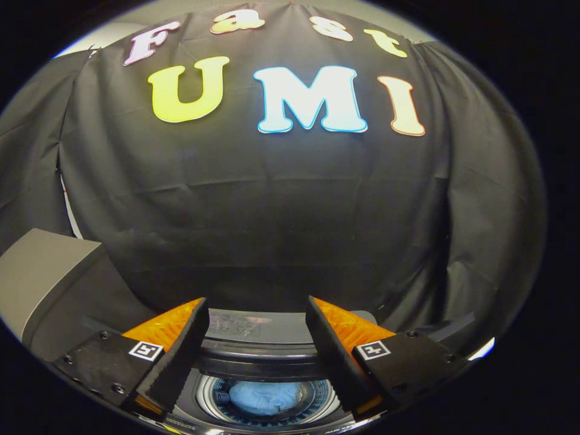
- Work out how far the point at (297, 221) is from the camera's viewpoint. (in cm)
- 69.2 centimetres
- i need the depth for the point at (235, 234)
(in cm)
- 70.8 centimetres
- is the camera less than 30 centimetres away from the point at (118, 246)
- no
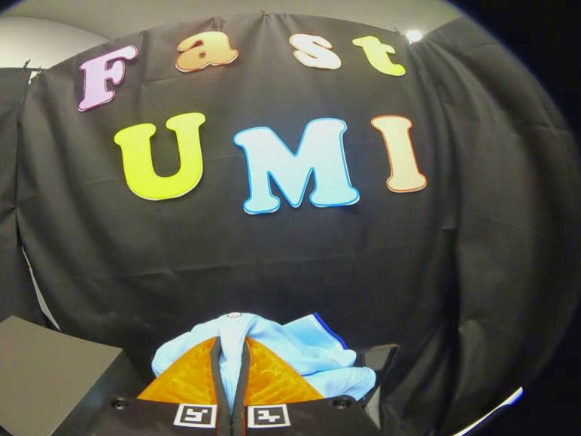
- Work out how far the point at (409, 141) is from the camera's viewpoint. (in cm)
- 73.4 centimetres
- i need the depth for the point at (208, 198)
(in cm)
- 73.1 centimetres
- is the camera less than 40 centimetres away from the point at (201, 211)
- no
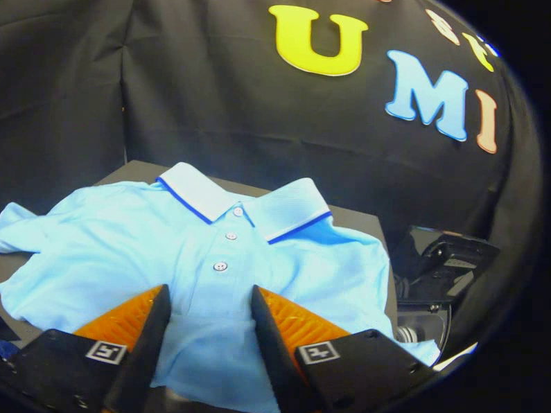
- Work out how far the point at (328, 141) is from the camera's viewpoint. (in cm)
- 72.8 centimetres
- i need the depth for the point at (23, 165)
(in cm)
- 30.4 centimetres
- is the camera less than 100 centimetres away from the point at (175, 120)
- yes
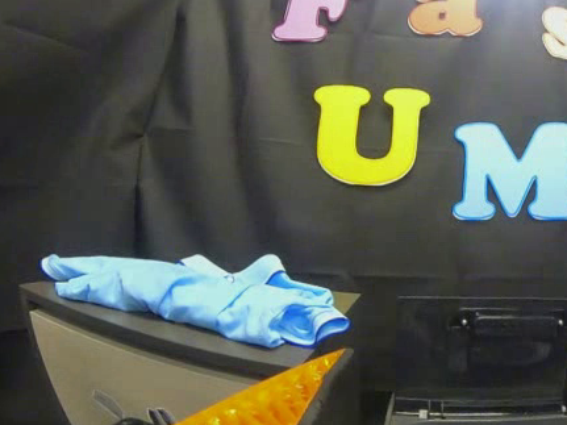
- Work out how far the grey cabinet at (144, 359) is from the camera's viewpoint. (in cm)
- 40.5 centimetres
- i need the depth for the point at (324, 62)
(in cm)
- 119.6 centimetres
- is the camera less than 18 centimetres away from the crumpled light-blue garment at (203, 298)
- no
